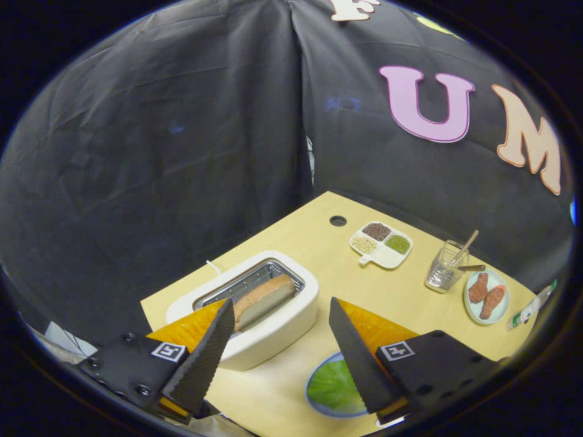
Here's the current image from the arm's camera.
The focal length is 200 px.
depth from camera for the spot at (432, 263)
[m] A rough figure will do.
0.41 meters.

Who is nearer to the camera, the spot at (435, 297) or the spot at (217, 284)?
The spot at (217, 284).

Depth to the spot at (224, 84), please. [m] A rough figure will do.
0.47 meters.

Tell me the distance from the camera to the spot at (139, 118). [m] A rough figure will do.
0.37 meters.

